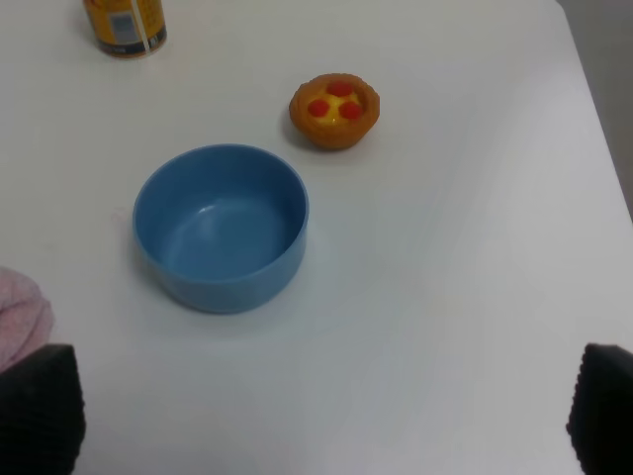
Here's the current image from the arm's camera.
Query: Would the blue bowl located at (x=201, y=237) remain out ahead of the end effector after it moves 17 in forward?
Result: No.
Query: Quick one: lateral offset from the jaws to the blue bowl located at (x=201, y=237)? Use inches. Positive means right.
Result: -3.3
